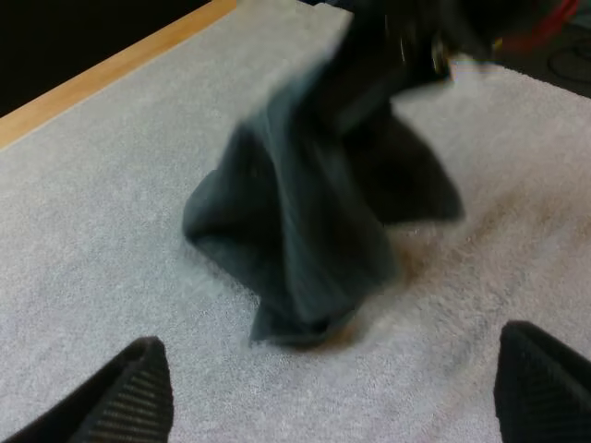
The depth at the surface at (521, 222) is 488 mm.
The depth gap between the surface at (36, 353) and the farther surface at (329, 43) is 257 mm.
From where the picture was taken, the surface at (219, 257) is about 440 mm away.
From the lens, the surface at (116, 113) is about 610 mm away.
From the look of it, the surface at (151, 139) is 582 mm from the camera.
